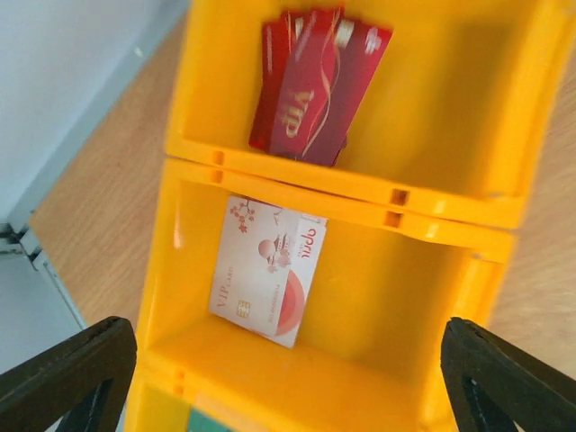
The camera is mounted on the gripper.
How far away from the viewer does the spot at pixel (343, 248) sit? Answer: Its depth is about 0.231 meters.
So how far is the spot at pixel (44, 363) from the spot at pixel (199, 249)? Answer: 0.155 meters
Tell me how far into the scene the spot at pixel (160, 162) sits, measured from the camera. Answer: Roughly 0.285 meters.
